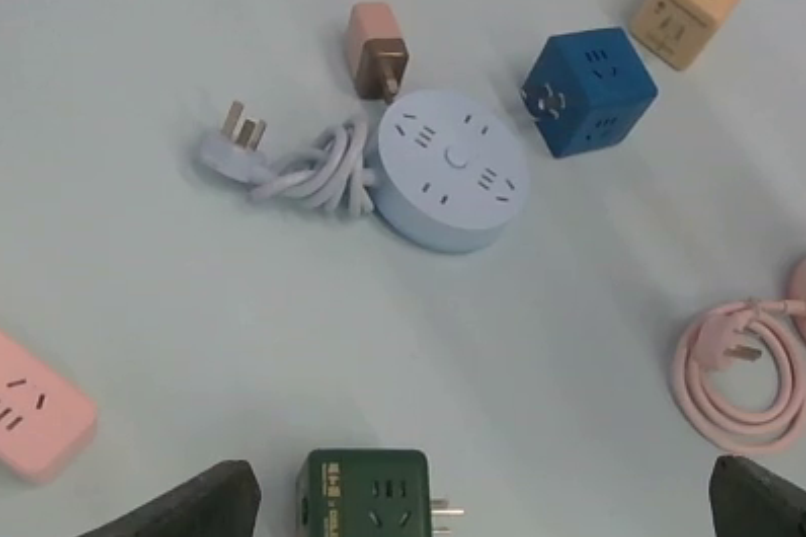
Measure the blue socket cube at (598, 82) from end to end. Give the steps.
True span ≈ 7.9 cm
Edges: (534, 117), (641, 59)
Span in the image = √((641 − 534)² + (117 − 59)²) = 122 px
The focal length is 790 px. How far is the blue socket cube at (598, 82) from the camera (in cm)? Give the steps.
Distance from the camera = focal length × true span / span in the image = 790 × 7.9 / 122 = 51.2 cm
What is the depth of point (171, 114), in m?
0.46
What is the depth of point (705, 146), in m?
0.60
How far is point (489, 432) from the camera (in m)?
0.46
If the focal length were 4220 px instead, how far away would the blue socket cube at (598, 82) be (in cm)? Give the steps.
Distance from the camera = focal length × true span / span in the image = 4220 × 7.9 / 122 = 273.3 cm
